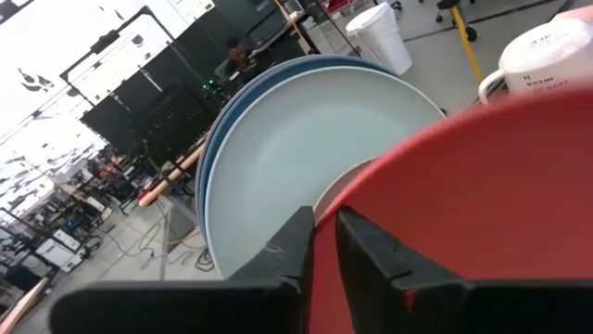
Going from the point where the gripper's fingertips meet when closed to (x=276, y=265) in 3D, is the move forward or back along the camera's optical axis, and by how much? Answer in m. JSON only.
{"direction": "back", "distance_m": 0.045}

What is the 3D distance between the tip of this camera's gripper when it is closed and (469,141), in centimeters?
6.9

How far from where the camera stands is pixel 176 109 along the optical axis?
2.075 meters

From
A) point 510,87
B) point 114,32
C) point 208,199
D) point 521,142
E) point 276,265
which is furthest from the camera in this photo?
point 114,32

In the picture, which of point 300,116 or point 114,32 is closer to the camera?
point 300,116

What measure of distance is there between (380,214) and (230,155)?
0.181 metres

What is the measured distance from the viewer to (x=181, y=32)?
7.915 ft

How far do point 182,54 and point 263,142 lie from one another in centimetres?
248.4

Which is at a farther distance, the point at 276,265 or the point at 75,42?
the point at 75,42

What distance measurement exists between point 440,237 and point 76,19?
327.0 centimetres

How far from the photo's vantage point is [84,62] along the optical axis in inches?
94.95

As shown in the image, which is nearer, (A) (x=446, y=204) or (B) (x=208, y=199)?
(A) (x=446, y=204)

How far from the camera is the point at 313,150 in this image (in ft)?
0.972

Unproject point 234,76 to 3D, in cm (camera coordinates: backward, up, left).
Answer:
(-254.1, 79.1, 54.1)

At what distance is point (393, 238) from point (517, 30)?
2838 mm

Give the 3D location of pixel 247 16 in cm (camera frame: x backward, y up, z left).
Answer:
(-243.7, 125.3, 41.5)

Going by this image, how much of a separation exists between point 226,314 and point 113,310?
1.4 cm

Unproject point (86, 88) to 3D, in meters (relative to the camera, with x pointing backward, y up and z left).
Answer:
(-2.486, 0.680, 1.774)

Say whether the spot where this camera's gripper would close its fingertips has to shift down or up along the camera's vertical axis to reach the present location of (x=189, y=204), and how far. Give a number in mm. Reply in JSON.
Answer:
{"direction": "down", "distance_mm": 277}

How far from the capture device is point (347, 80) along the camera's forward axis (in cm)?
29.6

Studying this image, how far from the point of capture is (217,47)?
2.484m

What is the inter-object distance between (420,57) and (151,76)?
95.99 inches

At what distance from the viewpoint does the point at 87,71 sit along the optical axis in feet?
8.048

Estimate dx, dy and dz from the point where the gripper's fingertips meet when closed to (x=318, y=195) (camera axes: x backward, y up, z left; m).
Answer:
(-0.181, -0.005, -0.009)

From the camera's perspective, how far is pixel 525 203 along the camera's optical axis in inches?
5.61

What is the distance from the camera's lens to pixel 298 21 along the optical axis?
8.295ft

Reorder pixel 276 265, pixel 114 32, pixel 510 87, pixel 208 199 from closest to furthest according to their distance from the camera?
pixel 276 265, pixel 208 199, pixel 510 87, pixel 114 32
